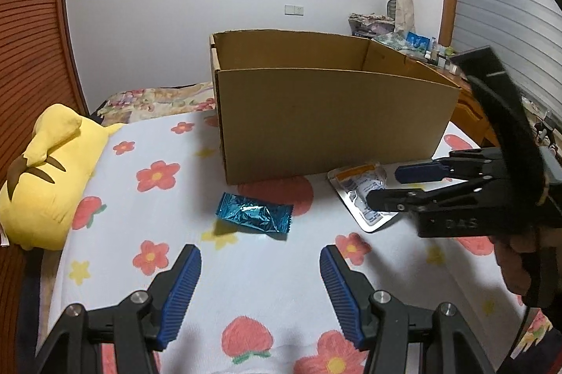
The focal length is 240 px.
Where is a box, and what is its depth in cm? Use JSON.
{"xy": [334, 131], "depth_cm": 22.5}
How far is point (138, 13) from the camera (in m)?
1.33
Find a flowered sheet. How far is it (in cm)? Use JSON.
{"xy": [264, 292], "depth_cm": 16.9}
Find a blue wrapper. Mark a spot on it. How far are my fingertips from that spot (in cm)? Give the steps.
Where the fingertips would meet: at (261, 249), depth ≈ 13.1 cm
Blue wrapper: at (254, 212), depth ≈ 20.9 cm
Forward = object depth − fingertip depth = 20.9 − 13.1 = 7.8 cm
Right of the fingertips ≈ -0.6 cm
Down from the fingertips ≈ -1.2 cm
Total distance = √(forward² + right² + down²) = √(7.8² + (-0.6)² + (-1.2)²) = 7.9 cm
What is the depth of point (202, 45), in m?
1.68
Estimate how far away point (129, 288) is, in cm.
16.2
